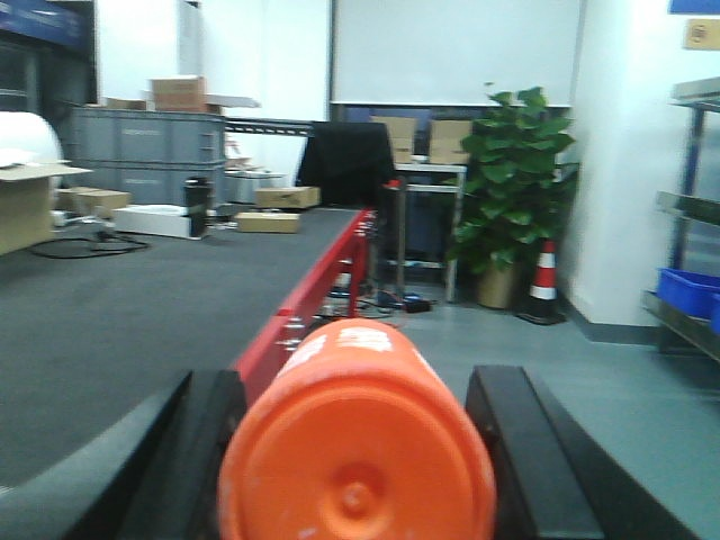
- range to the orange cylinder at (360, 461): 0.09m
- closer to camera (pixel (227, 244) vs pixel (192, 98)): pixel (227, 244)
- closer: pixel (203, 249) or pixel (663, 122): pixel (203, 249)
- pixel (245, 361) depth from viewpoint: 0.87m
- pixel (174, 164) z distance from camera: 3.11m
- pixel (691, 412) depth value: 3.01m
